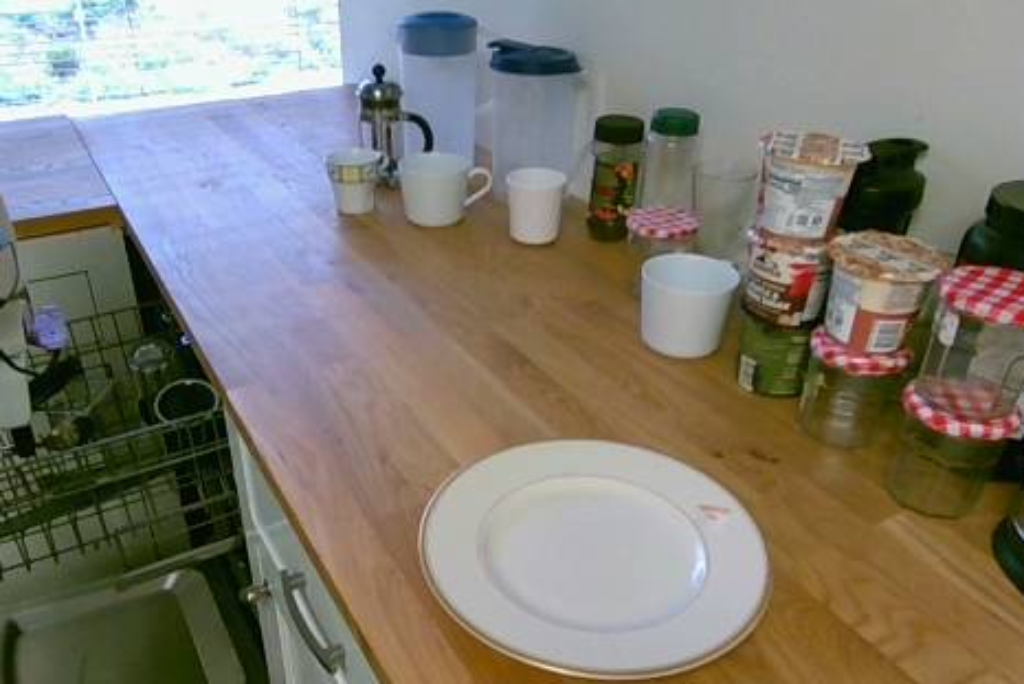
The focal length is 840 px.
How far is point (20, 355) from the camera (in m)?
0.885
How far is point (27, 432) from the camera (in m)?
1.000
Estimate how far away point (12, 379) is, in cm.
87.7
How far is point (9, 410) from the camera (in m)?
0.887
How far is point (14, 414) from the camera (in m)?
0.891
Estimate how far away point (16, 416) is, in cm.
89.4
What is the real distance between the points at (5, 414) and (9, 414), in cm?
0.4
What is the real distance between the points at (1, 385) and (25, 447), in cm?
16.3
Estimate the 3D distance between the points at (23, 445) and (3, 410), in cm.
13.9
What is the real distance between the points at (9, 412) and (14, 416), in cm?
0.7
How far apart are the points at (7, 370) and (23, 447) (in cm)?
17.2
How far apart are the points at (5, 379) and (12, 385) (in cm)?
0.9
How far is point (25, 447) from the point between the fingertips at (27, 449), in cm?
1.2
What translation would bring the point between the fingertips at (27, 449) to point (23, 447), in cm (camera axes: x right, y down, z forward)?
0.1, -0.3, -1.3
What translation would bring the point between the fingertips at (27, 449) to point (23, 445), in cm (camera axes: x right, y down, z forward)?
0.2, -0.6, -1.5
